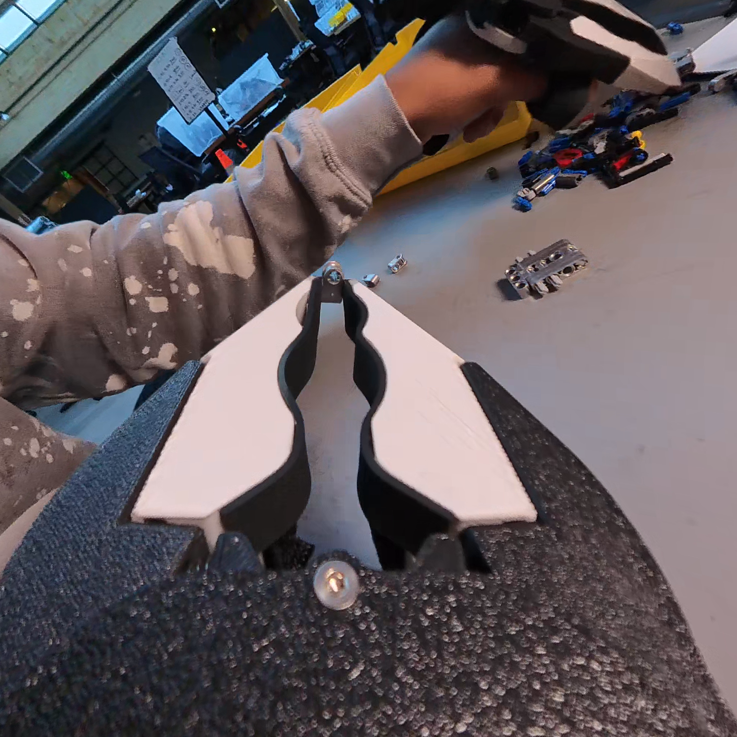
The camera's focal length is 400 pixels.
Need the farther of the surface at (x=206, y=161) and the grey speckled sleeve near (x=220, y=242) from the camera.
=> the surface at (x=206, y=161)
What distance is there between the surface at (x=376, y=24) and the grey frame assembly near (x=545, y=268)?
=> 360.0 centimetres
Guess how far the surface at (x=376, y=24) is from the lens.
=> 277.6 centimetres
I want to know how far the surface at (x=161, y=56) is from the camera.
=> 177.5 centimetres
please estimate depth for the grey frame assembly near (x=545, y=268)
=> 23.2 centimetres
